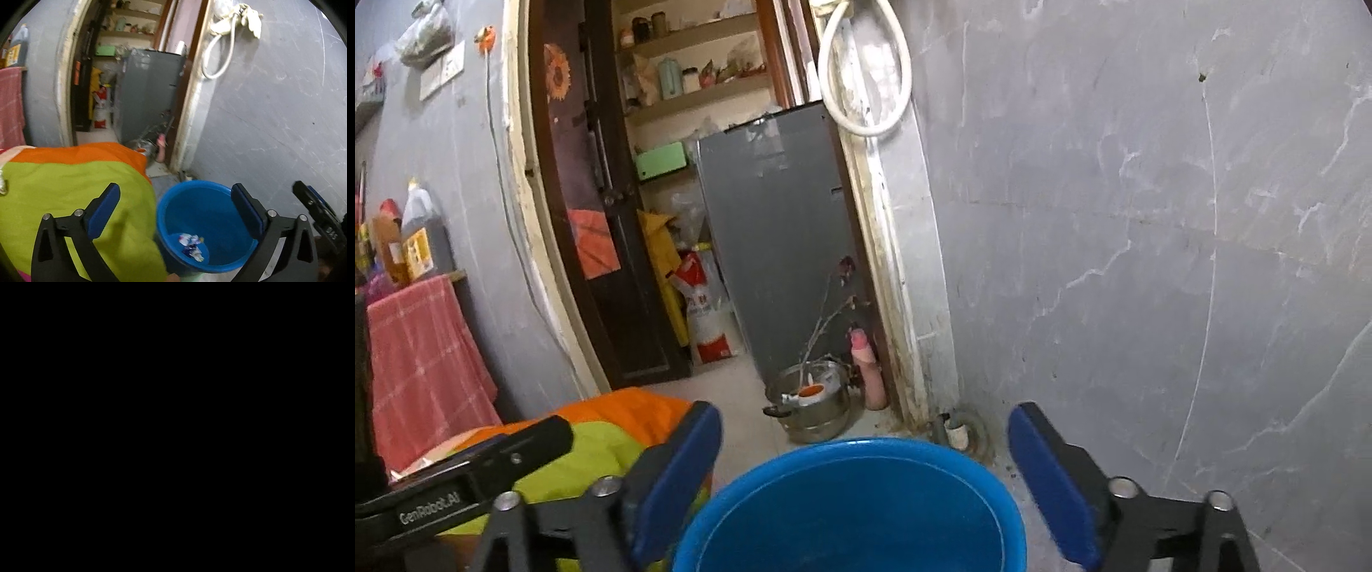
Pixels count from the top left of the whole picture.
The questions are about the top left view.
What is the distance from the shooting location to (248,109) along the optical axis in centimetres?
55.1

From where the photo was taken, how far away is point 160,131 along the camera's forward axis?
110.8cm

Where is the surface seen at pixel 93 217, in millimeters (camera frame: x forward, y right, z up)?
(62, -50, -43)

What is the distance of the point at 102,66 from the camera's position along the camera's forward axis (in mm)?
1169

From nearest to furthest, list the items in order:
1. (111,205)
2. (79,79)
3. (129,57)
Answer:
(111,205)
(129,57)
(79,79)

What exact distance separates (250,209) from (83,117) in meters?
1.544

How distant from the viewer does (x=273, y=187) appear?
0.440 m

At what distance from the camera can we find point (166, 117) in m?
1.109

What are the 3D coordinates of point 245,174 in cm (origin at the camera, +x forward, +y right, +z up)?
(58.5, 35.2, -14.0)

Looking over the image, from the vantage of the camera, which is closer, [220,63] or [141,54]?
[220,63]

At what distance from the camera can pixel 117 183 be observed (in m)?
0.178

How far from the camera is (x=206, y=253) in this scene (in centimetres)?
37.7

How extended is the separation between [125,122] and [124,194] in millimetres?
924

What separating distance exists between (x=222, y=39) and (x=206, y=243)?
104.6 cm

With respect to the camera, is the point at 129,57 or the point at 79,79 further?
the point at 79,79

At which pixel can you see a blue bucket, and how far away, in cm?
(208, 190), 37.0 cm

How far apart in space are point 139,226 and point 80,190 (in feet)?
0.316

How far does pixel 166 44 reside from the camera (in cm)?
135.2
